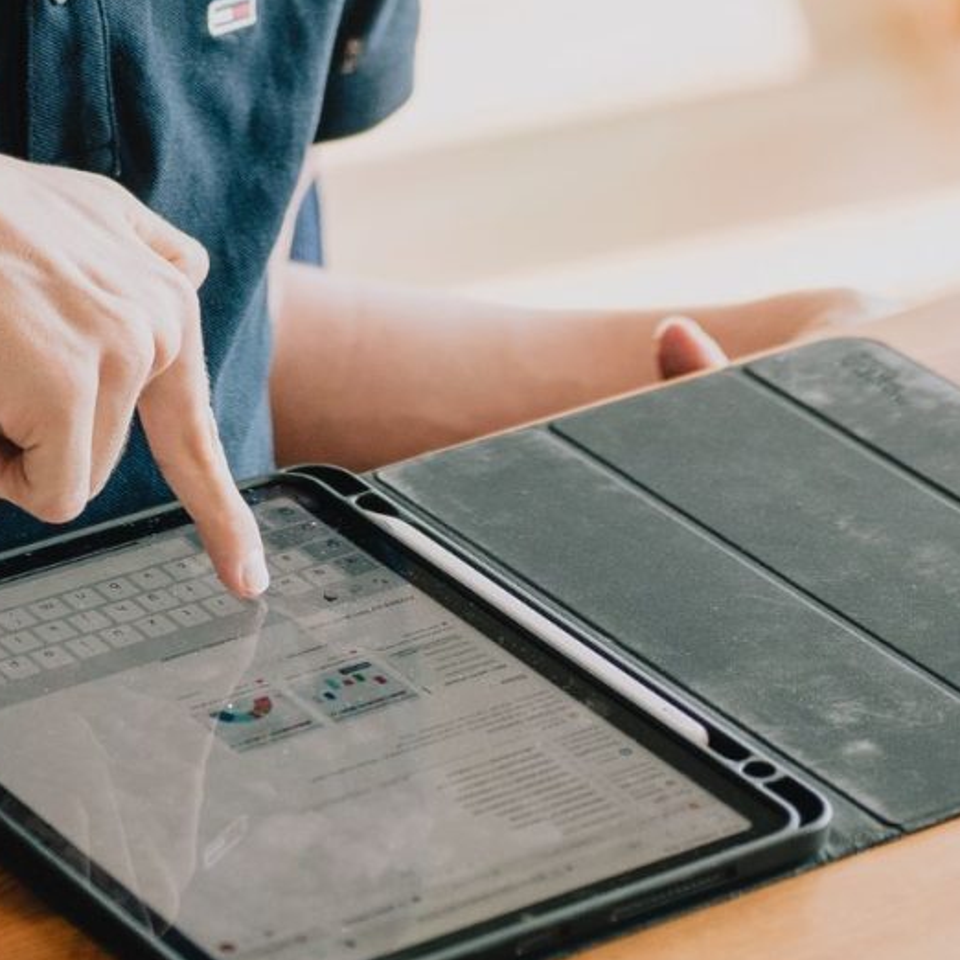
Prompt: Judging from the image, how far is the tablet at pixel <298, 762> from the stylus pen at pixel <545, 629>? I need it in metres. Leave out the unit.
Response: 0.10

